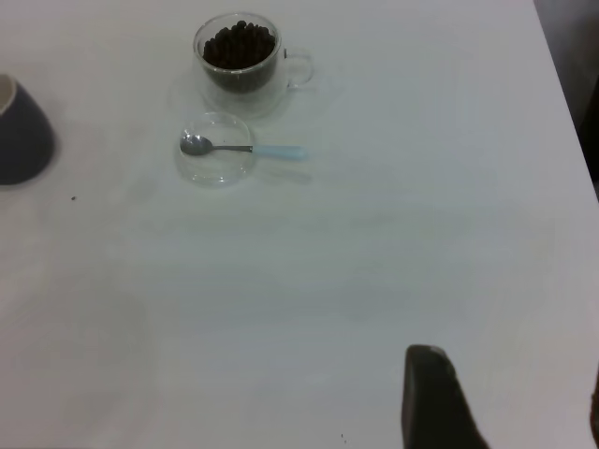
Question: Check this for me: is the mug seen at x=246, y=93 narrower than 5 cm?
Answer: No

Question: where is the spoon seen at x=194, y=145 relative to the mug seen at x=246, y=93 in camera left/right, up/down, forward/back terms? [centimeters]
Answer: 5.3 cm left, 5.4 cm down, 0.4 cm back

